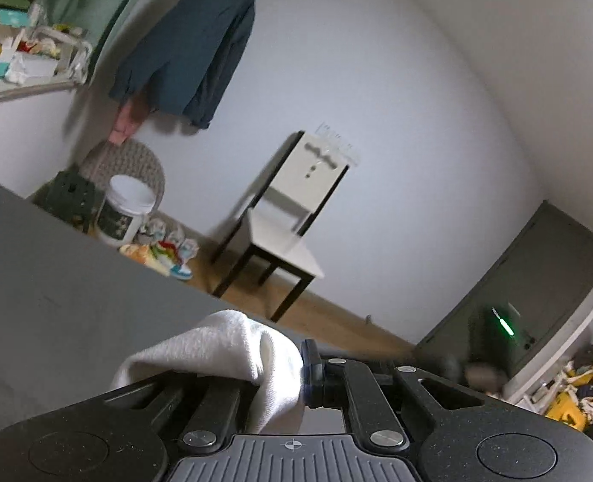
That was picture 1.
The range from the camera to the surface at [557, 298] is 2.0 metres.
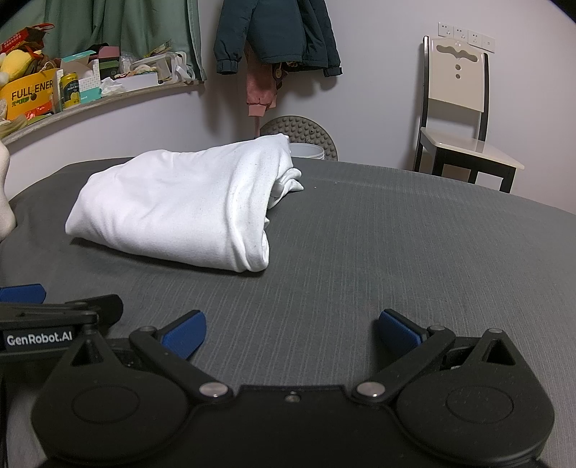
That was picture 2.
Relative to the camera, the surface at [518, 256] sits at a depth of 0.2 metres.
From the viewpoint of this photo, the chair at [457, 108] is 1.0 metres away.
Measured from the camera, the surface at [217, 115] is 1.2 metres away.
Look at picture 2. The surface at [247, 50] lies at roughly 0.9 metres from the camera.
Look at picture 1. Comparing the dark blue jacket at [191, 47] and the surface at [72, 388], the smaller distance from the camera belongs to the surface at [72, 388].
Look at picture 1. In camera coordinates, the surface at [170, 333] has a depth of 0.6 metres.
